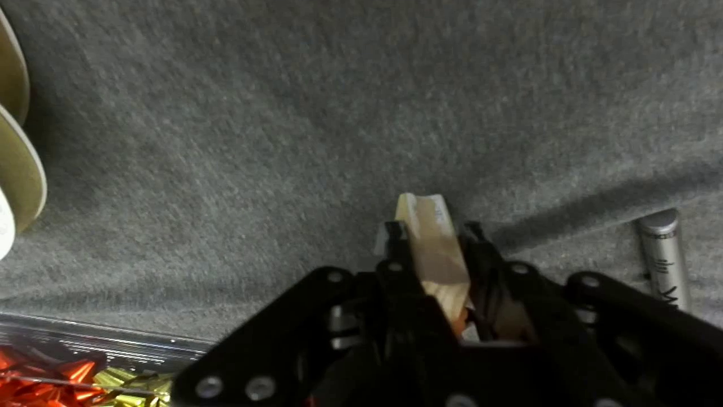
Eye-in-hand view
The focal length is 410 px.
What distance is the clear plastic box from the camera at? 239 mm.
